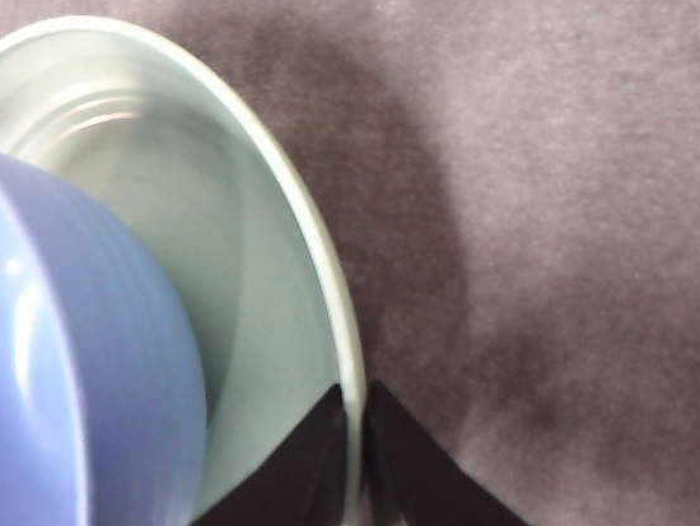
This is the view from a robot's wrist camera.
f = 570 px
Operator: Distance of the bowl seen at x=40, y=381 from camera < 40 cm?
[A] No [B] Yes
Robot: [B]
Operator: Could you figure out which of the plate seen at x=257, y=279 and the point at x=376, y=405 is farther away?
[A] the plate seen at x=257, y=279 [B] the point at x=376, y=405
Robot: [A]
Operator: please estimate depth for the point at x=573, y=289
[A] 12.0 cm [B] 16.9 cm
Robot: [A]
